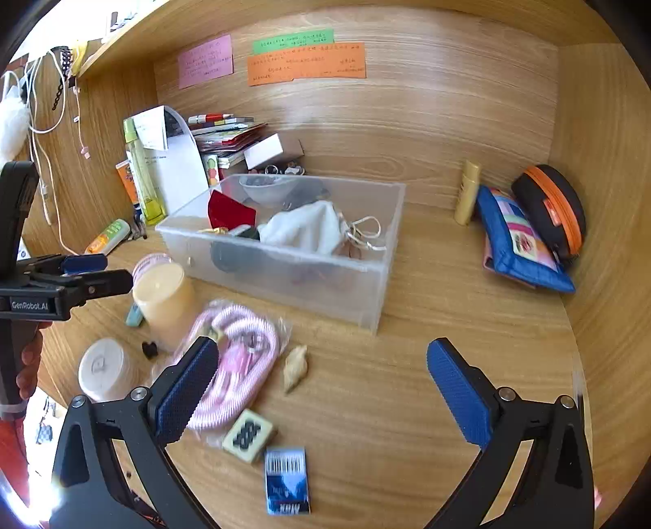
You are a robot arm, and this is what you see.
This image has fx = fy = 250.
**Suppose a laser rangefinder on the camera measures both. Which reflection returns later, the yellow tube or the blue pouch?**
the yellow tube

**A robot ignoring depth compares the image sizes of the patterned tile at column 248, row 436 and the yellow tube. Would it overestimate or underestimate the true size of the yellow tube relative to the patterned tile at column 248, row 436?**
underestimate

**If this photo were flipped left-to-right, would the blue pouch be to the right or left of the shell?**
left

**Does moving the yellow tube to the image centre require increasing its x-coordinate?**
no

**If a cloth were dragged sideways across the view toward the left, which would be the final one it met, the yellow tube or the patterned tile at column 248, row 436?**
the patterned tile

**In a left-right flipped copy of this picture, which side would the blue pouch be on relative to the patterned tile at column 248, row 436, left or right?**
left

